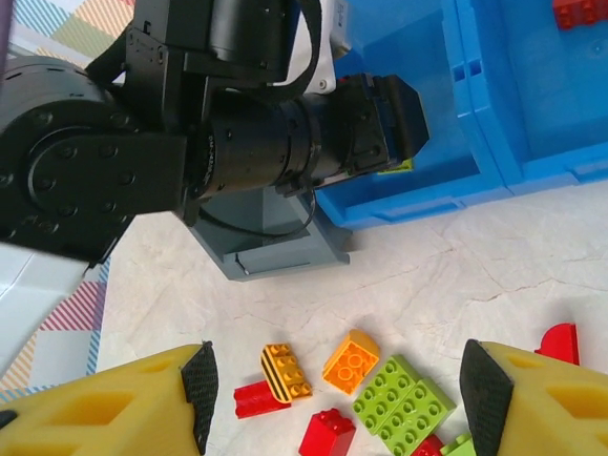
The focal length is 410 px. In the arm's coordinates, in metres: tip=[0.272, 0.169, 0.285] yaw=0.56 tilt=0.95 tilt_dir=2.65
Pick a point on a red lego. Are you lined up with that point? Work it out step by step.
Red lego: pixel (561, 338)
Where the gripper would land if lowered vertically: (550, 349)
Error right in the image ≈ 0.013 m
Error up in the image ≈ 0.007 m
Image right, in the arm's axes = (cos(yaw), sin(yaw)) = (cos(0.56), sin(0.56)) = (0.847, 0.531)
Image up, in the arm's axes = (-sin(yaw), cos(yaw)) = (-0.531, 0.847)
Move = error right × image right + error up × image up = 0.013 × (0.847, 0.531) + 0.007 × (-0.531, 0.847) = (0.007, 0.013) m
Target = tip + move = (0.272, 0.169) + (0.007, 0.013) = (0.279, 0.182) m
Length of the move = √(0.007² + 0.013²) = 0.015 m
Lined up (within 0.02 m)? 0.015 < 0.02, so yes
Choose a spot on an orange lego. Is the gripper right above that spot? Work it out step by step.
Orange lego: pixel (355, 358)
Where the gripper would land if lowered vertically: (550, 349)
Error right in the image ≈ -0.160 m
Error up in the image ≈ -0.006 m
Image right, in the arm's axes = (cos(yaw), sin(yaw)) = (cos(0.56), sin(0.56)) = (0.847, 0.531)
Image up, in the arm's axes = (-sin(yaw), cos(yaw)) = (-0.531, 0.847)
Move = error right × image right + error up × image up = -0.160 × (0.847, 0.531) + (-0.006) × (-0.531, 0.847) = (-0.132, -0.090) m
Target = tip + move = (0.272, 0.169) + (-0.132, -0.090) = (0.140, 0.079) m
Length of the move = √((-0.132)² + (-0.090)²) = 0.160 m
Lined up (within 0.02 m)? 0.160 ≥ 0.02, so no
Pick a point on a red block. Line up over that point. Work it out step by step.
Red block: pixel (330, 433)
Where the gripper would land if lowered vertically: (550, 349)
Error right in the image ≈ -0.182 m
Error up in the image ≈ -0.069 m
Image right, in the arm's axes = (cos(yaw), sin(yaw)) = (cos(0.56), sin(0.56)) = (0.847, 0.531)
Image up, in the arm's axes = (-sin(yaw), cos(yaw)) = (-0.531, 0.847)
Move = error right × image right + error up × image up = -0.182 × (0.847, 0.531) + (-0.069) × (-0.531, 0.847) = (-0.118, -0.155) m
Target = tip + move = (0.272, 0.169) + (-0.118, -0.155) = (0.154, 0.014) m
Length of the move = √((-0.118)² + (-0.155)²) = 0.195 m
Lined up to begin with (within 0.02 m)? 0.195 ≥ 0.02, so no
